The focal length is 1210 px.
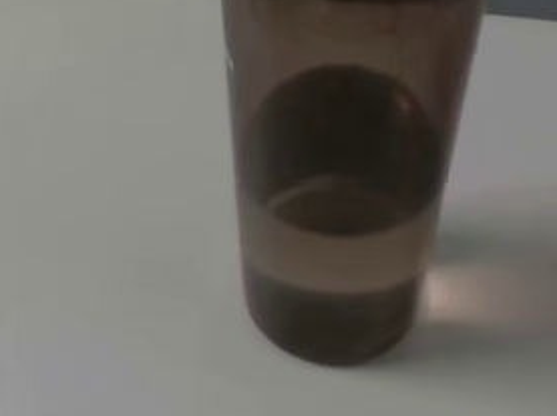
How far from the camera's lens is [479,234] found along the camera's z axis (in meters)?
0.450

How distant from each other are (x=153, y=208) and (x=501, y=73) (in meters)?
0.151

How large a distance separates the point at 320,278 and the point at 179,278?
79mm

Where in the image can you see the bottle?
(352, 99)

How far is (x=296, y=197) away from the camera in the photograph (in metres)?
0.345

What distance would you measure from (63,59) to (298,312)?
0.173 m

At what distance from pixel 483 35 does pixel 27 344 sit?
228 millimetres

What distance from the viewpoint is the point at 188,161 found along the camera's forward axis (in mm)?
468

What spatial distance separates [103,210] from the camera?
454 millimetres

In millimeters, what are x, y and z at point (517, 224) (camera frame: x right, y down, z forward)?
(87, 6, 452)

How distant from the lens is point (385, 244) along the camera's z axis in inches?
14.21

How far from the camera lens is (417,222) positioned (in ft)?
1.186

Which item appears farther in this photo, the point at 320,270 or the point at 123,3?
the point at 123,3

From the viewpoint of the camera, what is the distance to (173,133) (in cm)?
47.6

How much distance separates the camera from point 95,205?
0.455m

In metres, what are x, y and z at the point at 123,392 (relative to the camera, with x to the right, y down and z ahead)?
(-0.052, 0.063, 0.405)
